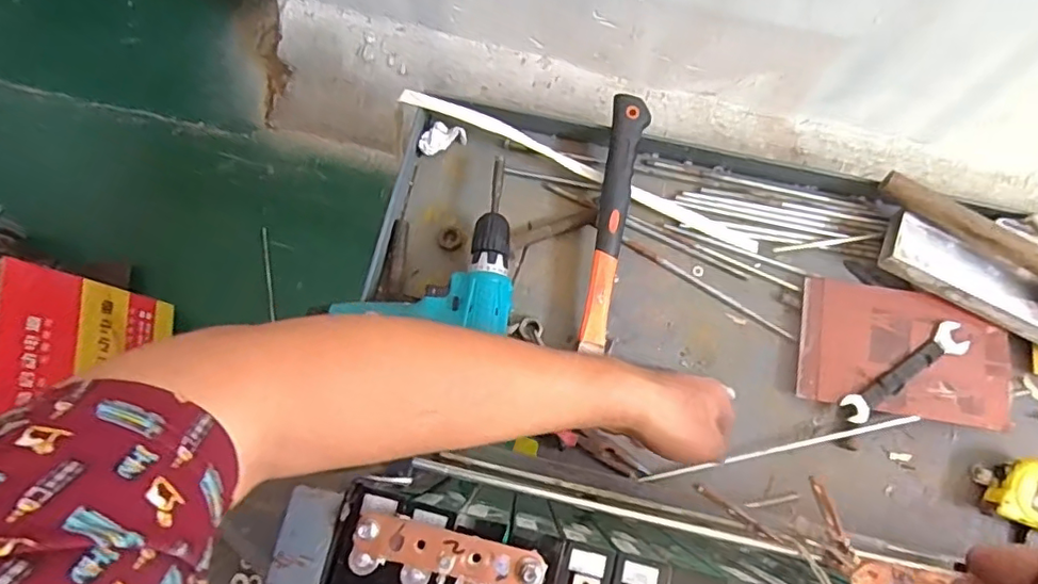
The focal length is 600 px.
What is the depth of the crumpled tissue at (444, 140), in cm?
71.8
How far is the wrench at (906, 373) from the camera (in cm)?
63.6
